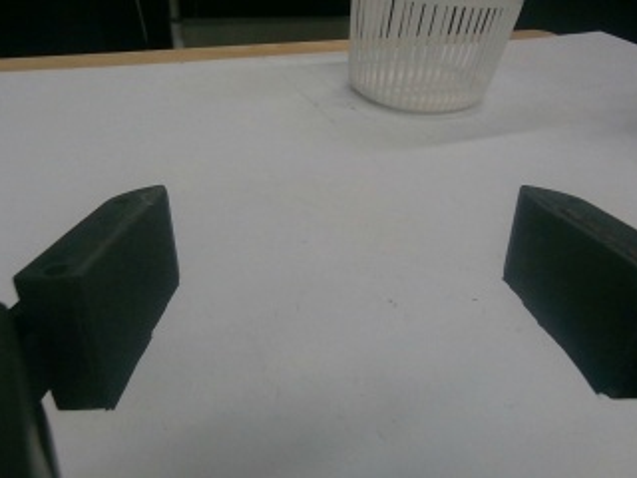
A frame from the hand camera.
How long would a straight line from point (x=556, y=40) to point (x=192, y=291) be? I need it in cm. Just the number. 61.3
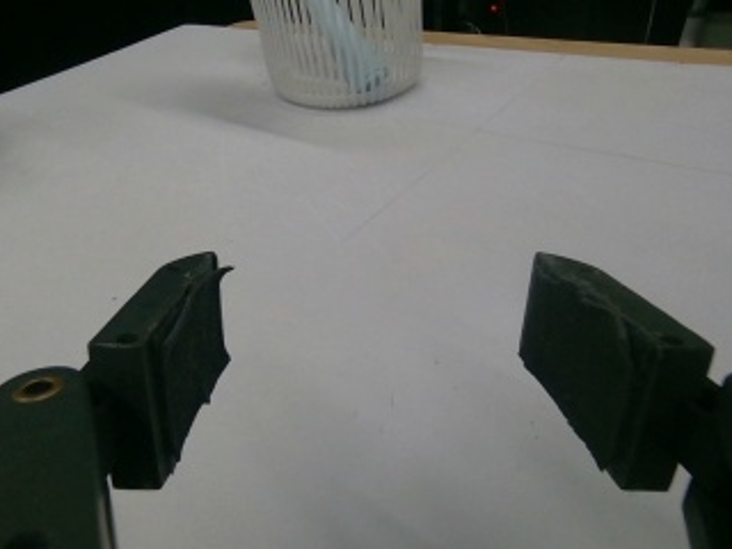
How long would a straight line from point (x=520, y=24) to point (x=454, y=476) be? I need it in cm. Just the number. 181.5
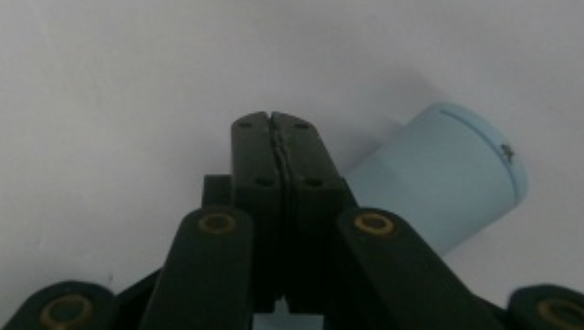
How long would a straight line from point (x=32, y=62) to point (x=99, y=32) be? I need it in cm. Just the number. 2.1
